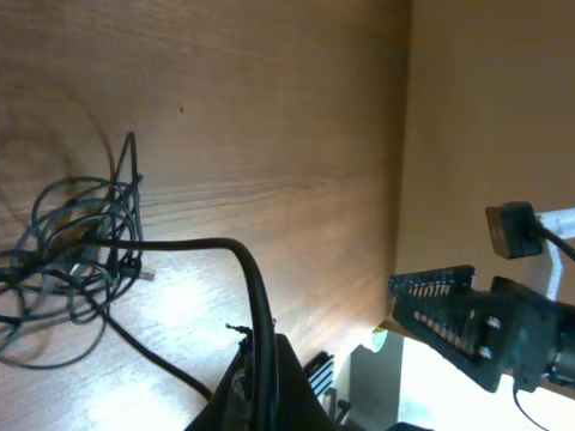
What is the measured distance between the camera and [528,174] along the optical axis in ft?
2.547

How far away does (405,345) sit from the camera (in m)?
2.707

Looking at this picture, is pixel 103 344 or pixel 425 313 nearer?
pixel 425 313

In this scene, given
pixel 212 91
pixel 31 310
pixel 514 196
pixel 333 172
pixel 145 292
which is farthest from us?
pixel 514 196

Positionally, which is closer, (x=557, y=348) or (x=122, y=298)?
(x=557, y=348)

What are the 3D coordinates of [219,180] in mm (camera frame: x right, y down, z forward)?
(-79, -41, 451)

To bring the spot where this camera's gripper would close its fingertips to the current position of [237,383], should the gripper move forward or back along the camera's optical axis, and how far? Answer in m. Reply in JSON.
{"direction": "back", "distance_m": 0.028}

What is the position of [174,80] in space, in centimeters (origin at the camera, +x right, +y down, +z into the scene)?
(-11.2, -13.3, 38.0)

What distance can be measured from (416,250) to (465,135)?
28.5 centimetres

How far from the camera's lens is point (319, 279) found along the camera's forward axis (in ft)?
2.225

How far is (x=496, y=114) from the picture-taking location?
2.622 ft

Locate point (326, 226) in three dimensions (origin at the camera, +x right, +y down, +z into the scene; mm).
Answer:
(66, 20, 673)

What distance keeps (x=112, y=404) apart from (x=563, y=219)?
422 mm

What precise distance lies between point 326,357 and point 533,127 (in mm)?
597

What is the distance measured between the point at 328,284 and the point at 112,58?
51.6 cm

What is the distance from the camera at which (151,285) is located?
391 mm

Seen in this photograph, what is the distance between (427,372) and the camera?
8.687 feet

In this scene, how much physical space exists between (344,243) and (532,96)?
1.514ft

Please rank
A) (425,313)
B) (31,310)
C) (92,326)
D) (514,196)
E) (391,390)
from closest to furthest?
(425,313)
(31,310)
(92,326)
(514,196)
(391,390)

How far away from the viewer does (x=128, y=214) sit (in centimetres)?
35.6

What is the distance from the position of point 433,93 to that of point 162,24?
2.225 ft

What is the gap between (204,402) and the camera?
18.87 inches

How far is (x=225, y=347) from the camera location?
50.0cm

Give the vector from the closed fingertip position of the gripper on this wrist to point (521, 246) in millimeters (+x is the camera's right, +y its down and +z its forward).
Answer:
(180, -11, 202)

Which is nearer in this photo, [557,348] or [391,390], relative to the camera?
[557,348]

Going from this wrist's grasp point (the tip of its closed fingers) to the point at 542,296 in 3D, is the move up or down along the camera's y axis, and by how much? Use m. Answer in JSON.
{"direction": "down", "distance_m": 0.023}

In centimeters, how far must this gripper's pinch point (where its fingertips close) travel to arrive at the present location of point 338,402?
312.6
